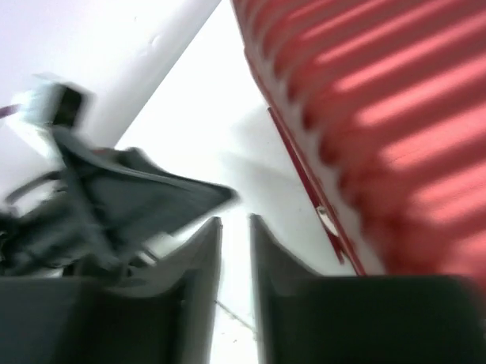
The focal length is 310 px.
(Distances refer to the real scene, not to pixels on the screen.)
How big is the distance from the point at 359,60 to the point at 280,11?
93 millimetres

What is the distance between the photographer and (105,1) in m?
0.575

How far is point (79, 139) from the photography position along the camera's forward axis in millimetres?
215

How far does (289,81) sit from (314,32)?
0.040 metres

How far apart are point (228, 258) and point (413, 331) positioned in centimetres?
43.2

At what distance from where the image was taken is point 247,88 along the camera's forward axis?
1.902 ft

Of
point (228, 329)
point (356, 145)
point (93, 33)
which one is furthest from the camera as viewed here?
point (93, 33)

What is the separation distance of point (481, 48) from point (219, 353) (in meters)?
0.405

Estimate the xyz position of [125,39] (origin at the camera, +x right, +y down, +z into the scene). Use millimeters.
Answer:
(-238, -290, 632)

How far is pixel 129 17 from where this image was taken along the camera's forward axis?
2.029ft

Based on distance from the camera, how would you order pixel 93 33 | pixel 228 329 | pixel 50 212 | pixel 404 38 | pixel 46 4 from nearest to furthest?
pixel 404 38 → pixel 50 212 → pixel 228 329 → pixel 46 4 → pixel 93 33

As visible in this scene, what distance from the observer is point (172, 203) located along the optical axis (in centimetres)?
21.4

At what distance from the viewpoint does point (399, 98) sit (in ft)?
0.598

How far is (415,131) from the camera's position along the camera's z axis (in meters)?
0.169

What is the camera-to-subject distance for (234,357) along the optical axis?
0.387 metres

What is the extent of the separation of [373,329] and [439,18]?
0.777 feet

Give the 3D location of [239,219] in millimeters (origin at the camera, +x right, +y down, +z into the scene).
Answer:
(-5, 56, 471)

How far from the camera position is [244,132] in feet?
1.767

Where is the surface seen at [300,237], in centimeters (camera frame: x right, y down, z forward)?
(7.7, 7.6, 42.1)

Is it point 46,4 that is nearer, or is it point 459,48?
point 459,48

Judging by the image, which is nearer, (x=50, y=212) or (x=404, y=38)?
(x=404, y=38)

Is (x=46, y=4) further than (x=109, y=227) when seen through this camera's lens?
Yes

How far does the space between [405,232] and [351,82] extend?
0.334 ft
